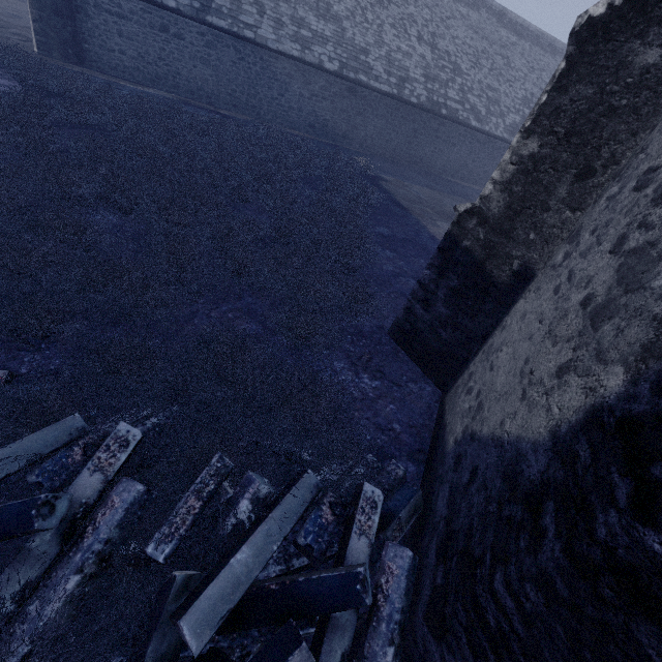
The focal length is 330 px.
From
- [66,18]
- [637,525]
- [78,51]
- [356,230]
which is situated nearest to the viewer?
[637,525]

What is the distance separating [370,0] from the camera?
16844mm

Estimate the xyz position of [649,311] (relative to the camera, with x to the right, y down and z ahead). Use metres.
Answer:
(1.57, -0.09, 1.64)

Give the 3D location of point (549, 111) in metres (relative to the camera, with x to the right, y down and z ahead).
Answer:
(2.18, -2.19, 3.29)

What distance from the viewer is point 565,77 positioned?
3.15 m

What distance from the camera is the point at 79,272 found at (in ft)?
12.6

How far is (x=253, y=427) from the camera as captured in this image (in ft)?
10.0

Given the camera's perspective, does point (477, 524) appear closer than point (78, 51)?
Yes

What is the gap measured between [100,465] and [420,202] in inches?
543

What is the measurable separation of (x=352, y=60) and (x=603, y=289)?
18.9 meters

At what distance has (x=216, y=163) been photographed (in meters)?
8.68

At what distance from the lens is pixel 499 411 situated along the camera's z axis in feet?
8.77

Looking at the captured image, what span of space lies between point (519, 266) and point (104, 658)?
4.62 m

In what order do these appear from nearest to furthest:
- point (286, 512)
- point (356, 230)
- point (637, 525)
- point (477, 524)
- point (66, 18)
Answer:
1. point (637, 525)
2. point (477, 524)
3. point (286, 512)
4. point (356, 230)
5. point (66, 18)

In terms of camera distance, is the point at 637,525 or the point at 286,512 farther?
the point at 286,512

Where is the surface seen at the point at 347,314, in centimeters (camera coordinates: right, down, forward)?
(26, -26, 532)

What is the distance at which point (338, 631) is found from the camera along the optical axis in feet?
7.05

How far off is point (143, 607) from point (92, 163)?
7.16 meters

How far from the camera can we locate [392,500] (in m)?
3.08

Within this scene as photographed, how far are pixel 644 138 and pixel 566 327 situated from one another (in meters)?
1.91

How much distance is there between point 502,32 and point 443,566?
98.0 ft

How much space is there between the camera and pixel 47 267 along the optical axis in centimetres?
399
